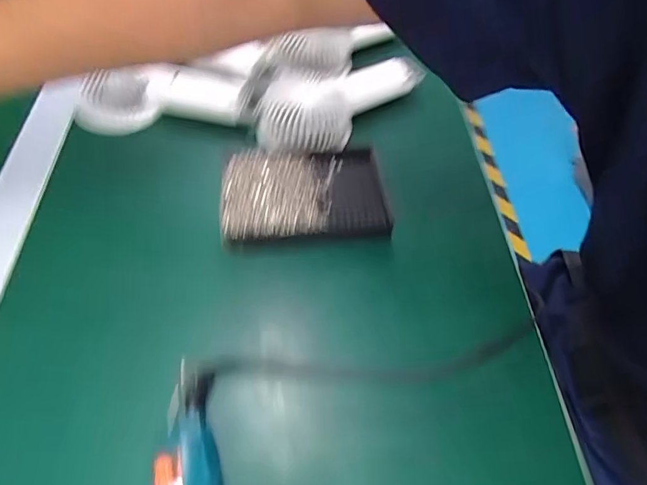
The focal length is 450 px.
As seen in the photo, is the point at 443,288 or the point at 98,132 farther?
the point at 443,288

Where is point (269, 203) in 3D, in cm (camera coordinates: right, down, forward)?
(-4.3, -3.1, 35.8)

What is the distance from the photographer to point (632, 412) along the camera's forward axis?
32.2 cm

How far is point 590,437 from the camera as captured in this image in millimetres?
340

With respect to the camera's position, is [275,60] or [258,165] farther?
[275,60]

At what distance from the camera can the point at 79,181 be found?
1.302 ft

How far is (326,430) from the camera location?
515mm

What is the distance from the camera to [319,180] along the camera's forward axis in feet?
1.265

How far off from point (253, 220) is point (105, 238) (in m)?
0.168

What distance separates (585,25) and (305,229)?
0.219 metres

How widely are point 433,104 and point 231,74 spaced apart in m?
0.209

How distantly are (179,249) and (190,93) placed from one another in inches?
6.00

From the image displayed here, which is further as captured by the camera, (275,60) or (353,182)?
(275,60)

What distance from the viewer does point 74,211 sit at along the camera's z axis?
0.405 metres

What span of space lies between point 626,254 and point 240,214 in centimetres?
27.4

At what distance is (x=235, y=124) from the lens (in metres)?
0.425

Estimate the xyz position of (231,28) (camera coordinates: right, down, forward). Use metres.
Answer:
(-0.059, -0.137, 0.287)

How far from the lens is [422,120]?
46.8 centimetres

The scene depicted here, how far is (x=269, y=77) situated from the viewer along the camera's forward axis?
0.447m

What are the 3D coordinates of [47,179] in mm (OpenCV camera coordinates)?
(-233, -53, 376)

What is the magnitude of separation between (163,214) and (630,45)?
37.9cm

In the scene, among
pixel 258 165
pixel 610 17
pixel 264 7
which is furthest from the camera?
pixel 258 165

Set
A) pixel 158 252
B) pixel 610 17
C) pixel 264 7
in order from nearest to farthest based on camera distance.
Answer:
pixel 610 17 < pixel 264 7 < pixel 158 252
